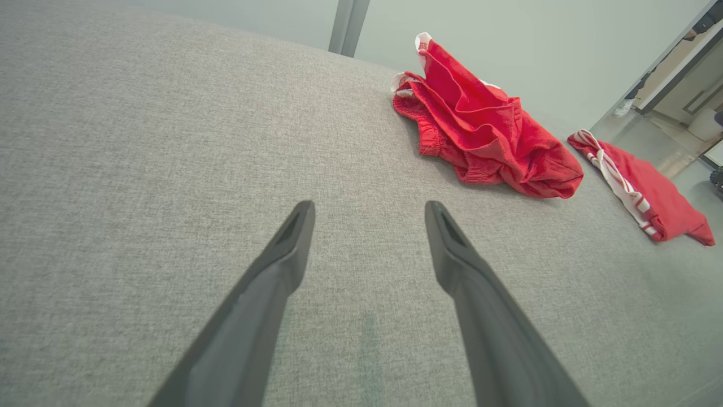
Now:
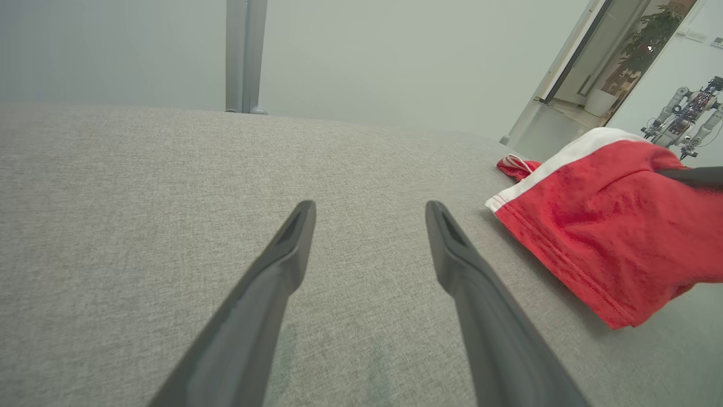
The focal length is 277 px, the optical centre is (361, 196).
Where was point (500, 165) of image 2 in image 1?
[571, 139]
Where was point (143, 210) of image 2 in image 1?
[304, 98]
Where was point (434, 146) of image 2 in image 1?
hidden
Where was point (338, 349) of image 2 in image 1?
[424, 200]
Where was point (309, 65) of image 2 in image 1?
[404, 31]
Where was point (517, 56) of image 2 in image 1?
[616, 48]
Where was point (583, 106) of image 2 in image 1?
[687, 125]
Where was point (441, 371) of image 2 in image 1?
[491, 236]
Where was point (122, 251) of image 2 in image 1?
[296, 116]
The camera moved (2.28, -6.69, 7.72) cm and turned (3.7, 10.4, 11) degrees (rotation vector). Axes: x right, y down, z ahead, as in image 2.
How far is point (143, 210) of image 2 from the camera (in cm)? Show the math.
Same point in image 1: (304, 98)
Lens distortion: small
Corrected for the turn = (304, 98) rotated by (-3.7, -10.4, -11) degrees = (234, 130)
Parallax in x = 234 − 143 = 91 px
Pixels from centre = 234 − 361 = -127 px
Depth = (focal length × move right − pixels from centre × move ahead) ÷ parallax = (277 × 2.28 − (-127) × 7.72) ÷ 91 = (631.56 − (-980.44)) ÷ 91 = 1612 ÷ 91 = 17.7 cm
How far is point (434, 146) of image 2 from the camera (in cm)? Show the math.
Same point in image 1: hidden, so can't triangulate
Depth ≈ 39.6 cm
